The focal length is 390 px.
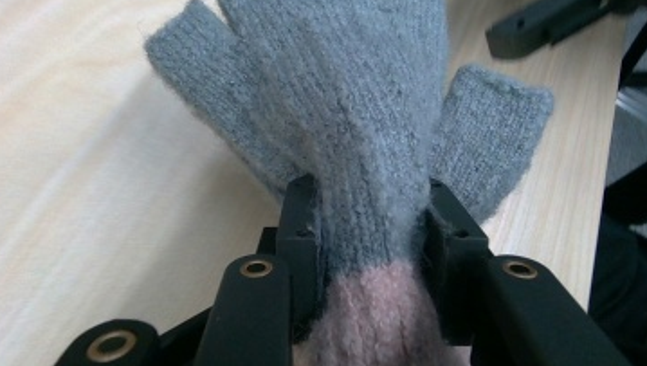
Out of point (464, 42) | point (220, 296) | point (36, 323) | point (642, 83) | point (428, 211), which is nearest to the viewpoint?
point (220, 296)

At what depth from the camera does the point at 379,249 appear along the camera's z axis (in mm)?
84

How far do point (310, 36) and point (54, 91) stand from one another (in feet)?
0.389

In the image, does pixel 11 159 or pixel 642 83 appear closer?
pixel 11 159

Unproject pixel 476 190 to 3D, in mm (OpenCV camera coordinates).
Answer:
(39, 2, 99)

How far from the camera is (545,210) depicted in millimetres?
194

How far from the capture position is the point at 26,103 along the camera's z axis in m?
0.152

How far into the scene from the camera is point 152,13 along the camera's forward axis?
179 mm

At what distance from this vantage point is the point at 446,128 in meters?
0.099

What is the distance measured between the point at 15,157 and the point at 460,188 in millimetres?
156

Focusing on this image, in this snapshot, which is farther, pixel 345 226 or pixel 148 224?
pixel 148 224

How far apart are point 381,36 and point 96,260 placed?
12.2 cm

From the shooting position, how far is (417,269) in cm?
8.3

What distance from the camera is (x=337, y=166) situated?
0.294 feet

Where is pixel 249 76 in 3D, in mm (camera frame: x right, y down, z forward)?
(-19, -27, 99)

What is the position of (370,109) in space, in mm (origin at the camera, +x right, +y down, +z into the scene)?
(11, -17, 92)

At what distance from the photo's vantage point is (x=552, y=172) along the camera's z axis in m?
0.203

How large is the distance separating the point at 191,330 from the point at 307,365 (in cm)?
2.7

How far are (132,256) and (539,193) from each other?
7.43 inches

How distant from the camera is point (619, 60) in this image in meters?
0.248

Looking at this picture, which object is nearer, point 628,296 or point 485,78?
point 485,78

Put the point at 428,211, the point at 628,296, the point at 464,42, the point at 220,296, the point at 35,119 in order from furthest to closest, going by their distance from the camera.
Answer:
the point at 628,296
the point at 464,42
the point at 35,119
the point at 428,211
the point at 220,296

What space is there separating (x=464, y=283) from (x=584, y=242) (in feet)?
0.516
